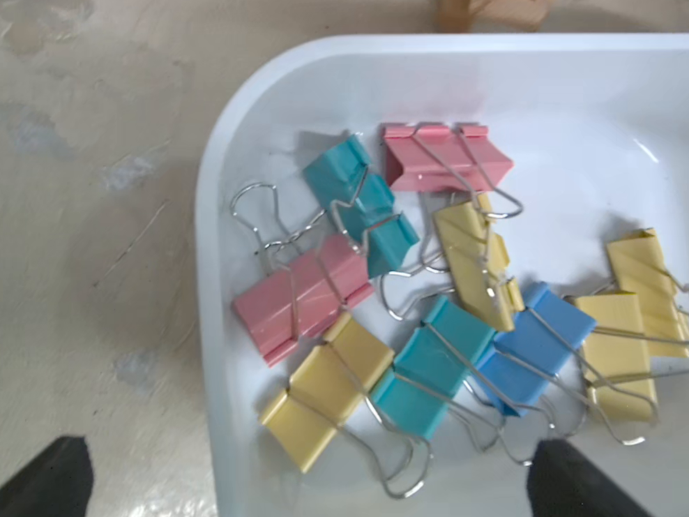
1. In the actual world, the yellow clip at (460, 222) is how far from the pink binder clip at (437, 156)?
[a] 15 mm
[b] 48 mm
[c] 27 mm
[c] 27 mm
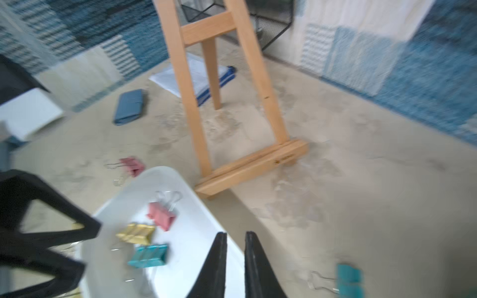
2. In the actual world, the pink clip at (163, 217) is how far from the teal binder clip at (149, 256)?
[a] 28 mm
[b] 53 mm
[b] 53 mm
